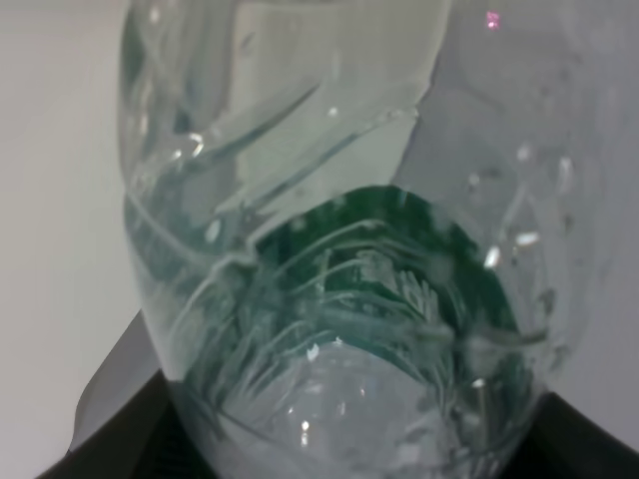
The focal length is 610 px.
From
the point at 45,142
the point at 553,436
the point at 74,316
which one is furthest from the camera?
the point at 74,316

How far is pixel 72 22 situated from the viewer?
0.18 m

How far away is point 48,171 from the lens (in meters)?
0.20

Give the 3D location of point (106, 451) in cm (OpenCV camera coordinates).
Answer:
(-3.3, 3.3, 9.4)

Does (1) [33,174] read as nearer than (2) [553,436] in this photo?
No

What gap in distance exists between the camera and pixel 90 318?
0.850 ft

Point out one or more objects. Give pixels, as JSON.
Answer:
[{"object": "clear bottle", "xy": [329, 249]}]

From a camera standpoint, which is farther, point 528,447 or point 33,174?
point 33,174

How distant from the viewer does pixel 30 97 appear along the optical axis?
0.18 meters

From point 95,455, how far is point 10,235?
0.14 metres

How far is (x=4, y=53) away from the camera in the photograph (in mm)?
166

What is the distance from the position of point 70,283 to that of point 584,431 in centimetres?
19.8

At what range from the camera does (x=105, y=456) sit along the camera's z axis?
0.09 m

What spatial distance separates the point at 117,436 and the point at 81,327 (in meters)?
0.17

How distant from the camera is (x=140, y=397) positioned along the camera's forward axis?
0.358 ft

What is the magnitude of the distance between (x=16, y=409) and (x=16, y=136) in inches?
5.26

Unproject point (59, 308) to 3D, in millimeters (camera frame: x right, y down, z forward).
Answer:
(-103, 27, 241)

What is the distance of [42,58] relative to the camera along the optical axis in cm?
17.6
